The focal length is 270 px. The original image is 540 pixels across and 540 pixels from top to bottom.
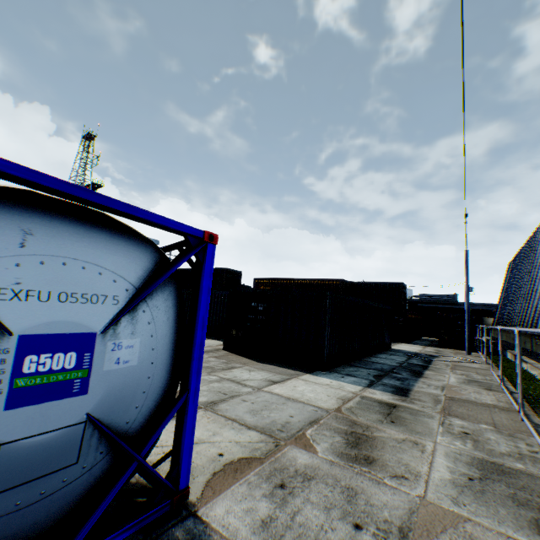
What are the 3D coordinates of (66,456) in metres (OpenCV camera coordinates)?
(-1.59, 1.46, 2.11)

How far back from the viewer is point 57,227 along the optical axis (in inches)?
86.3

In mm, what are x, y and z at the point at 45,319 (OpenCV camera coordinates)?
(-1653, 364, 1992)

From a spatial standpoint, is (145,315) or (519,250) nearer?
(145,315)

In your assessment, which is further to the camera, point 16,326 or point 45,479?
point 45,479

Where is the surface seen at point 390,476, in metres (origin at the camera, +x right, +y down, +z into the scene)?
(1.67, 2.86, 3.74)

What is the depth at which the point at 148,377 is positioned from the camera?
272 centimetres

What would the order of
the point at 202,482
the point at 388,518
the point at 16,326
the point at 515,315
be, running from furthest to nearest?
the point at 515,315 > the point at 202,482 > the point at 388,518 > the point at 16,326

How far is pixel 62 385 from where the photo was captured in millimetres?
2070

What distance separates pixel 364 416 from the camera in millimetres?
5895

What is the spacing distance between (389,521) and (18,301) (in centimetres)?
406

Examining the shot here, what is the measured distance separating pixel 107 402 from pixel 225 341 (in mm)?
10899

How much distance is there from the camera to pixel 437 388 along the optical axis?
8.92 meters

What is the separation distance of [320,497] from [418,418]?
13.0 ft

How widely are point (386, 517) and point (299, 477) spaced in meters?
1.05

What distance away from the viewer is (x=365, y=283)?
30.4m

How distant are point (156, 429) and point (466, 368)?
15764mm

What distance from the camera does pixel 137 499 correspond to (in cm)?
293

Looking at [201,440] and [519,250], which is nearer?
[201,440]

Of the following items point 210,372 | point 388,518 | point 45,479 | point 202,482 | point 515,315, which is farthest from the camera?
point 515,315

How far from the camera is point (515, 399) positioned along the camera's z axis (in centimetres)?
837

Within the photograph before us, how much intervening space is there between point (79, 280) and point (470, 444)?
21.9 ft

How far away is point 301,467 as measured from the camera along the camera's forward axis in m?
3.77
